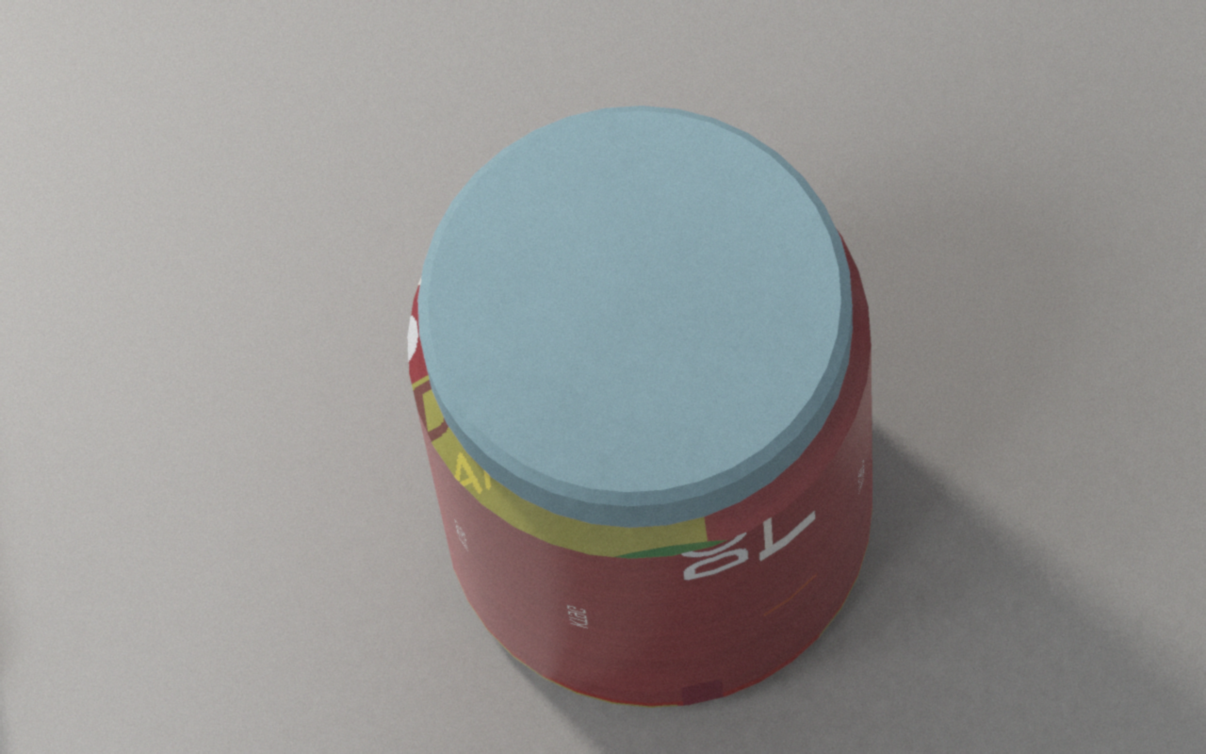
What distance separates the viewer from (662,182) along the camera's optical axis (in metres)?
0.955

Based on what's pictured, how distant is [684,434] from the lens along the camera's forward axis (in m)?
0.936

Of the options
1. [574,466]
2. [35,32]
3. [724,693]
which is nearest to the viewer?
[574,466]

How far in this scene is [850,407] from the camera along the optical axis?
0.956m

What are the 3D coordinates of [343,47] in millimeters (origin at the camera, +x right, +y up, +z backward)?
(-55, 70, -1094)

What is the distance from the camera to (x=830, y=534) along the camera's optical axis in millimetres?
989

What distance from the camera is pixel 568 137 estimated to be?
0.960 m

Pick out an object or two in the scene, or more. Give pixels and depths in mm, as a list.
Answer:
- jar (646, 404): 939 mm

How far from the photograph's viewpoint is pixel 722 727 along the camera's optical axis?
103.3 cm

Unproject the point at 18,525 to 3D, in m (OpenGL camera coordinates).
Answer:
(-0.120, -0.030, -1.057)

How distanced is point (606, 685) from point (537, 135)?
12.2 centimetres

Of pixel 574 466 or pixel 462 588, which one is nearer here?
pixel 574 466

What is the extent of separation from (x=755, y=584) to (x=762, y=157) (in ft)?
0.271

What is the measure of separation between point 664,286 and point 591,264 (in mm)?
14

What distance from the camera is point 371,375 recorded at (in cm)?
106.6

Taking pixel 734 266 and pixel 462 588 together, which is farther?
pixel 462 588

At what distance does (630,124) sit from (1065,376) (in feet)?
0.461

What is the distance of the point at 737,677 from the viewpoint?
102.1cm
